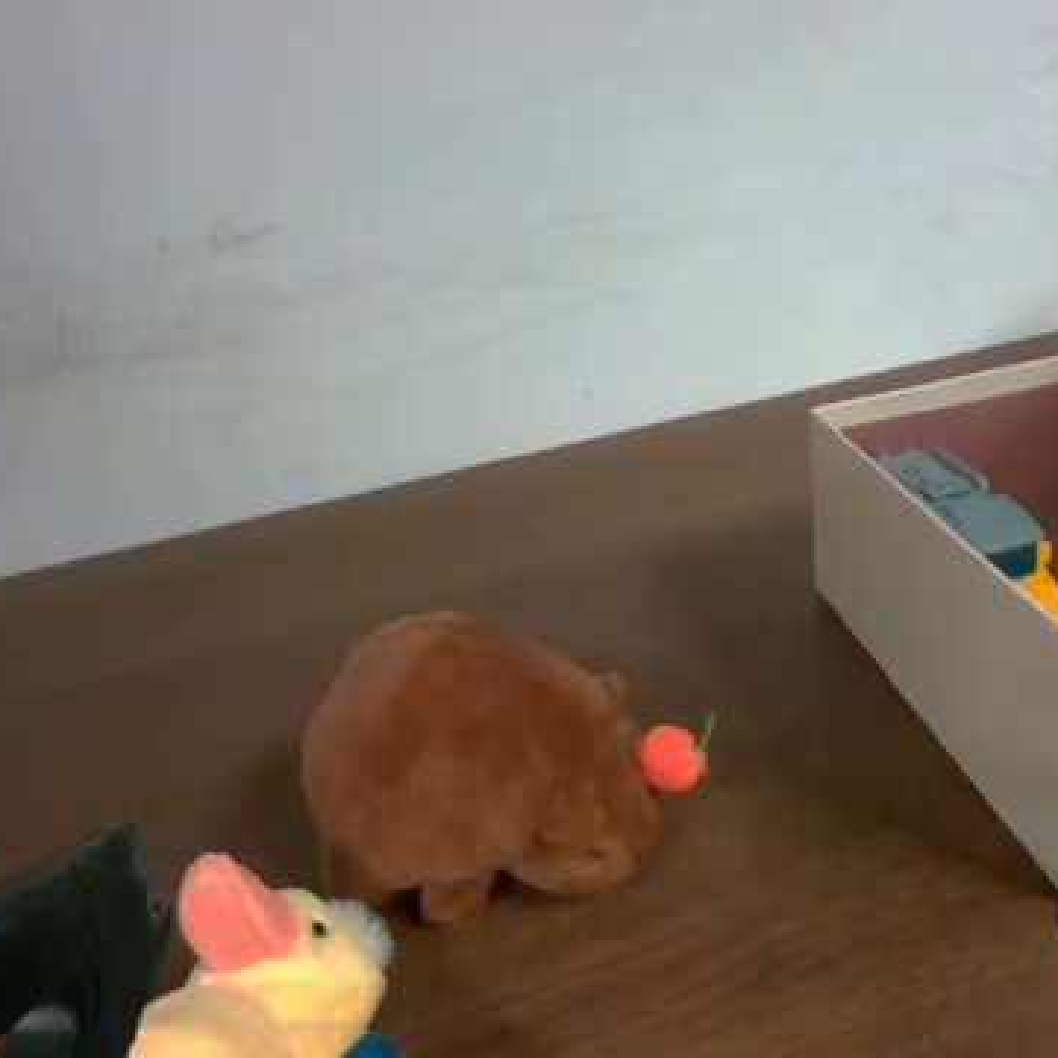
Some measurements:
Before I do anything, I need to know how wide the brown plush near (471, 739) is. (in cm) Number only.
10.6

